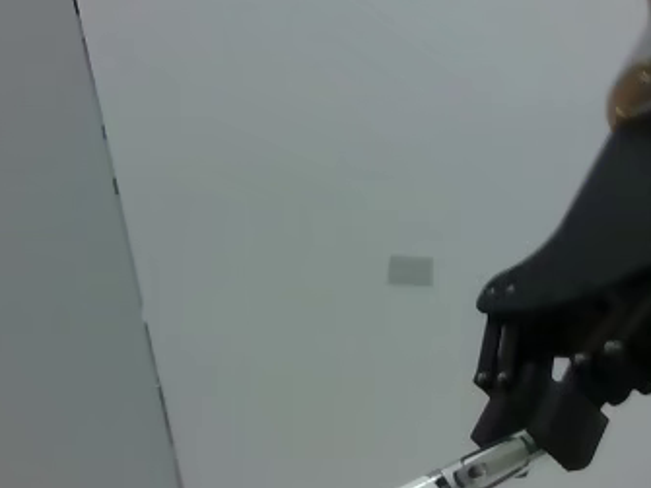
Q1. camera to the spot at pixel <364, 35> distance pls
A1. 0.819 m

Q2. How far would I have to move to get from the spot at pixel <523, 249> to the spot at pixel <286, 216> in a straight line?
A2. 0.163 m

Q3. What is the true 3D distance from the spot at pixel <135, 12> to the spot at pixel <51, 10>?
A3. 0.062 m

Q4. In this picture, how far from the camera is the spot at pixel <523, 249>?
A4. 0.812 m

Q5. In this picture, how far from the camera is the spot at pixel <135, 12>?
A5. 0.848 m

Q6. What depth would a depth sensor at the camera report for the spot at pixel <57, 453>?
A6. 0.706 m

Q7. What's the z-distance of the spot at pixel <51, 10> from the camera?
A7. 0.816 m

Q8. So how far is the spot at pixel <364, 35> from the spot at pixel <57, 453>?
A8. 0.347 m

